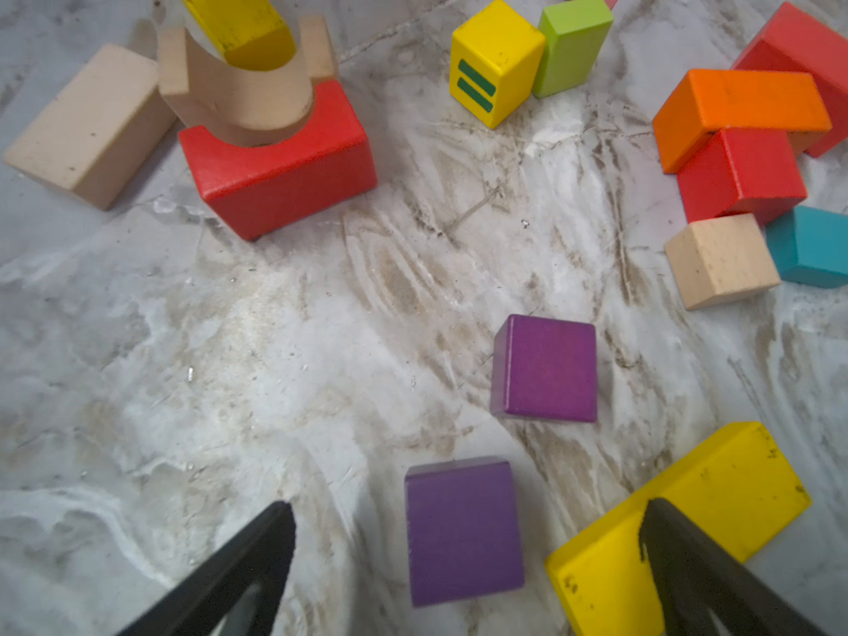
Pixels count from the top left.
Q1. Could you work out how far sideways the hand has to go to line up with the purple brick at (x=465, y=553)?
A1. 2 mm left

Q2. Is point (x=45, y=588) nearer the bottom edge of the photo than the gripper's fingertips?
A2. yes

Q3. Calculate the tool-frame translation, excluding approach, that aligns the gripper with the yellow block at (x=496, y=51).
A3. 9 mm right and 112 mm up

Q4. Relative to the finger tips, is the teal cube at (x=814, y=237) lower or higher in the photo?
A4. higher

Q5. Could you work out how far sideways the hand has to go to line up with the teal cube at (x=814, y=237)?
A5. 146 mm right

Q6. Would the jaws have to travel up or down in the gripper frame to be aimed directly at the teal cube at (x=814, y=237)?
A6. up

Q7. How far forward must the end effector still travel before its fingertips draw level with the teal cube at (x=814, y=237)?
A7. ~88 mm

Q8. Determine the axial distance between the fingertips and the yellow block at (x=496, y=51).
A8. ~109 mm

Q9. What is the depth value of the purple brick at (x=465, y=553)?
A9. ~94 mm

